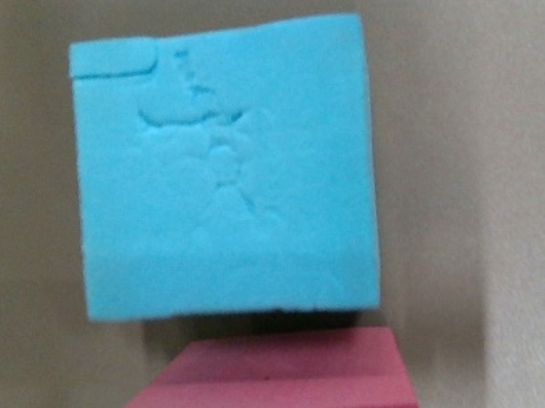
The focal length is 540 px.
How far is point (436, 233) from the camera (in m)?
0.16
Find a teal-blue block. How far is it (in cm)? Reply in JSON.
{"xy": [226, 148], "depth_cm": 10.8}
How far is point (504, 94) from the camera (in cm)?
15.5
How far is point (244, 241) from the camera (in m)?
0.11
